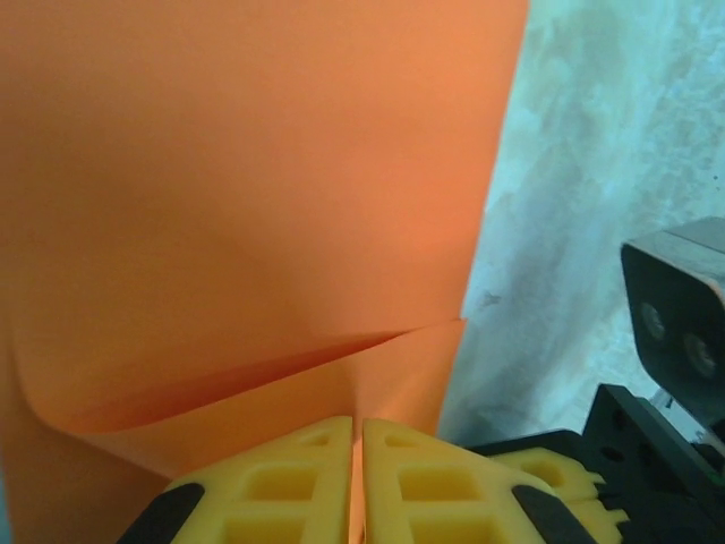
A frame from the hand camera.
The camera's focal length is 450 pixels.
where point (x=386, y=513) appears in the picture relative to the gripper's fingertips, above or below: below
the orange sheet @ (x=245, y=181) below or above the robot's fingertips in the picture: above
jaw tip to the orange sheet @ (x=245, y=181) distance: 5.8 cm
